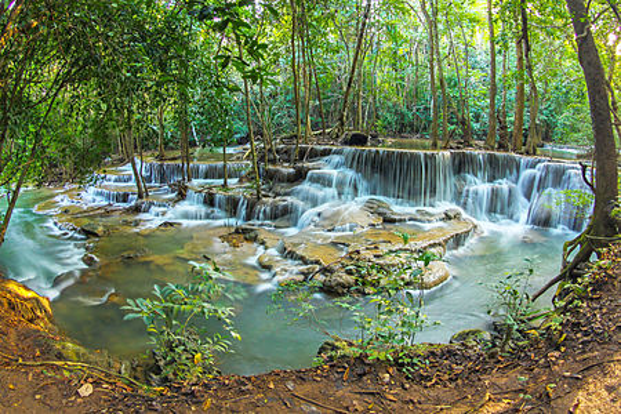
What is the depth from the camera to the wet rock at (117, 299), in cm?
623.0
